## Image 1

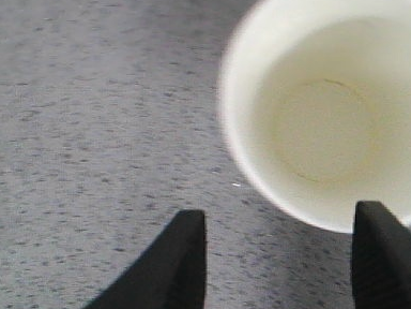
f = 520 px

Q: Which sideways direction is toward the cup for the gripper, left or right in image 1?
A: right
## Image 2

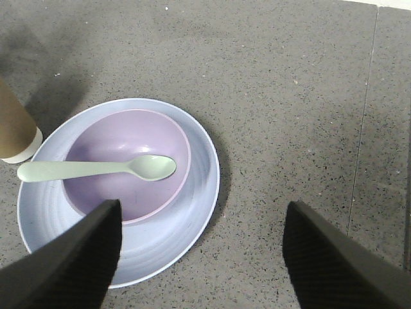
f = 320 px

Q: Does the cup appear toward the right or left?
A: left
